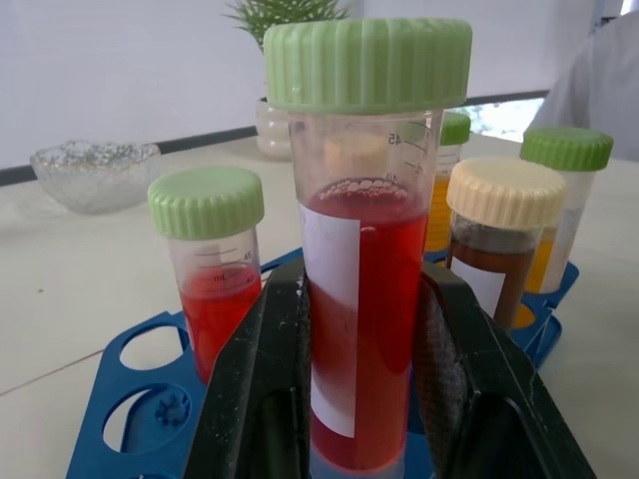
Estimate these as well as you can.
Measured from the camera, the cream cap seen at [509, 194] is 5in away.
